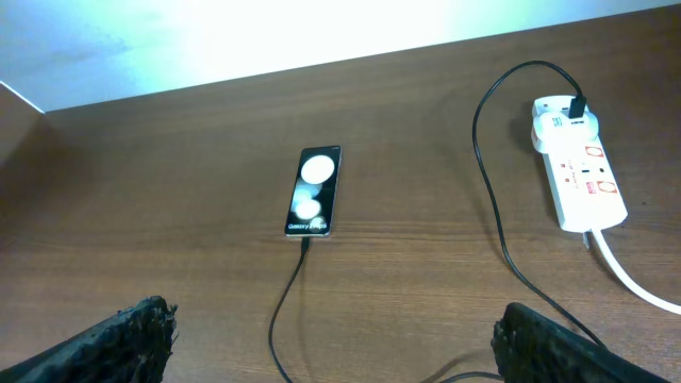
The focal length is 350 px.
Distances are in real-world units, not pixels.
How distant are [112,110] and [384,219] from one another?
77.7 centimetres

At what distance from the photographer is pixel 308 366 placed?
0.406 meters

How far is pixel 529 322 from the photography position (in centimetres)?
8.2

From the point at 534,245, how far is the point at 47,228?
851 millimetres

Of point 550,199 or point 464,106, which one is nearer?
point 550,199

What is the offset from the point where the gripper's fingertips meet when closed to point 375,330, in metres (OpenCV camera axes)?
(0.045, 0.131, 0.314)

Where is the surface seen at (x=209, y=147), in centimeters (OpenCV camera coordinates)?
(-25.4, -8.6, 68.3)

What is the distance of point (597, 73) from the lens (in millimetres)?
535

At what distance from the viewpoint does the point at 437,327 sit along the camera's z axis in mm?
394

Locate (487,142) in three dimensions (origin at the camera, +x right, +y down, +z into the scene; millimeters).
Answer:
(226, -73, 517)

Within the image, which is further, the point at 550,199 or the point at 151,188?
the point at 151,188

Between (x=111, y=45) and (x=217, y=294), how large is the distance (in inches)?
24.42

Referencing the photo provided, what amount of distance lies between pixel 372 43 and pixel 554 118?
0.383 m

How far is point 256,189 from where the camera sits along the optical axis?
58.4 centimetres

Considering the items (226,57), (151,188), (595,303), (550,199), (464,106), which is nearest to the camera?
(595,303)

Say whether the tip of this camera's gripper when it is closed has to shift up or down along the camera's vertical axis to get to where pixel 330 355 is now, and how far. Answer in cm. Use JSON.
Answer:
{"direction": "down", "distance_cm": 16.0}

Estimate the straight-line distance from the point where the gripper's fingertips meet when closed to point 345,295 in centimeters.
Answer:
36.2

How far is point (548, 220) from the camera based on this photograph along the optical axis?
427 mm

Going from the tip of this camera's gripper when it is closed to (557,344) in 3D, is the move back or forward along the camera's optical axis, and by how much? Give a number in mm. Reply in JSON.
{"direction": "back", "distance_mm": 24}

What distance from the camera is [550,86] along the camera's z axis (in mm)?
546

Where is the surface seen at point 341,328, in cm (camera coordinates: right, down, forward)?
(0.4, 16.8, 42.1)

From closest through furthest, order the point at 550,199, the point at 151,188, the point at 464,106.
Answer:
1. the point at 550,199
2. the point at 464,106
3. the point at 151,188

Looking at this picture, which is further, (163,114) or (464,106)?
(163,114)

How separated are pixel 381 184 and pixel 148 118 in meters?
0.597

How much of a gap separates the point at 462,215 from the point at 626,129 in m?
0.258

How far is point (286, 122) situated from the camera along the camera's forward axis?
2.167 feet

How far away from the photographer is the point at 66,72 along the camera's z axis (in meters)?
0.825
